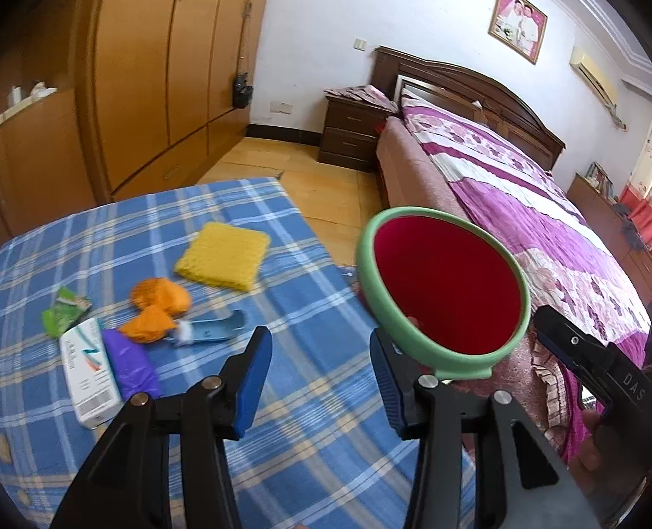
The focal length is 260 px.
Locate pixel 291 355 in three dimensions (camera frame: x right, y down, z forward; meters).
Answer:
(-0.029, 0.076, 0.205)

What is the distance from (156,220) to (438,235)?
41.5 centimetres

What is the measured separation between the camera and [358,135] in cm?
163.8

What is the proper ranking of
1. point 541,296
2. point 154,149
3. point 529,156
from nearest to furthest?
point 541,296 < point 154,149 < point 529,156

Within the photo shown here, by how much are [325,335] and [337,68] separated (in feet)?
6.77

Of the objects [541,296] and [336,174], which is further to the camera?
[336,174]

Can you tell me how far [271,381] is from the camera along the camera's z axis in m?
0.19

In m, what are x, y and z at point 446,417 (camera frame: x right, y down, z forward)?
(0.033, 0.042, 0.056)

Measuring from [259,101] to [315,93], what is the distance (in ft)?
1.53

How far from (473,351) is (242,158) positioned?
5.906 feet

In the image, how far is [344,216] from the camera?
1.37m

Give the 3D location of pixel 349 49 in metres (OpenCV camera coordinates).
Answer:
(0.179, -1.625, 1.444)

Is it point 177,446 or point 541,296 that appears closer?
point 177,446

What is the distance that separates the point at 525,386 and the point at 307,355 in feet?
1.32

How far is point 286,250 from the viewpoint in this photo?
29.3cm

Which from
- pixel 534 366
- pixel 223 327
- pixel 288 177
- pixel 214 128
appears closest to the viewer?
pixel 223 327

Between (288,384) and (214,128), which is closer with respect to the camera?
(288,384)

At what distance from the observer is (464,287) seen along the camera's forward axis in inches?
15.47

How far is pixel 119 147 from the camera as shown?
59.1 cm

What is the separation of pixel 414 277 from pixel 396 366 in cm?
37.9

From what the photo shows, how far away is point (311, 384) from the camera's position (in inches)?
7.51

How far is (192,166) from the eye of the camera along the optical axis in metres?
1.19

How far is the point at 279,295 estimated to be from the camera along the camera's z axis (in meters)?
0.25
